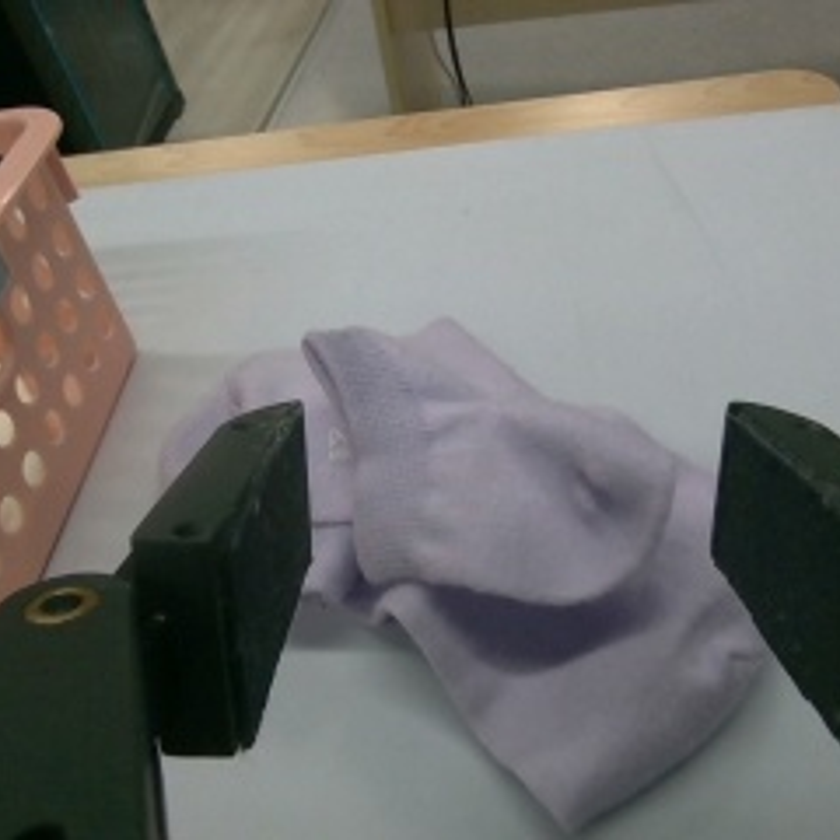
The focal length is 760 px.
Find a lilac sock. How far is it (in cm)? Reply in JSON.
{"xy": [502, 526], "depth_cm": 15.6}
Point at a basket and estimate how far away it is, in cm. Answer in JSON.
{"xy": [54, 316], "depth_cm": 21.1}
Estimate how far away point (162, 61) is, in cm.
190.9
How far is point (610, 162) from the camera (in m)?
0.306
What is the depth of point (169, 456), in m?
0.220
